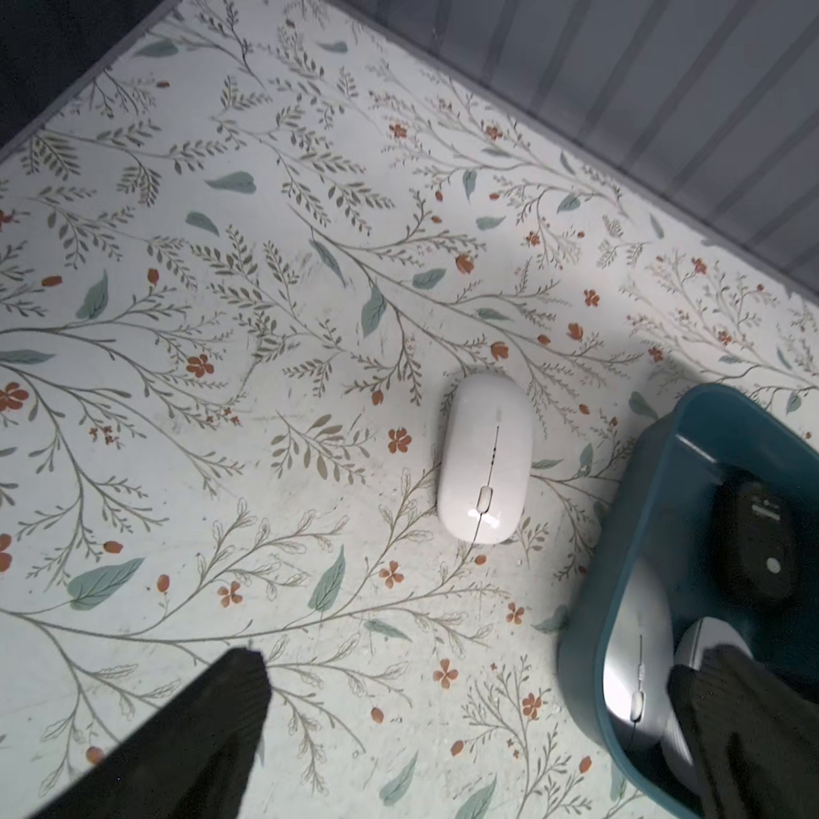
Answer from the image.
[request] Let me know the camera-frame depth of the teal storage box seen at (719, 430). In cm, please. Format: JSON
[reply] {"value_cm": 35.7}
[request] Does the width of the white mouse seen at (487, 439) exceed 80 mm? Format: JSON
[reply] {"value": false}
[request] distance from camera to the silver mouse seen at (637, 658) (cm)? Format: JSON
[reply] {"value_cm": 28.2}
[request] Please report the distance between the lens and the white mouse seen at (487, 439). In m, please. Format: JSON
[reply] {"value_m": 0.295}
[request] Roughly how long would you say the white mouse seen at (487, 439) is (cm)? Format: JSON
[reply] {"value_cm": 10.5}
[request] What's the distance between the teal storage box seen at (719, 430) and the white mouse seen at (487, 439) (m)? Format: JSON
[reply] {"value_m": 0.192}
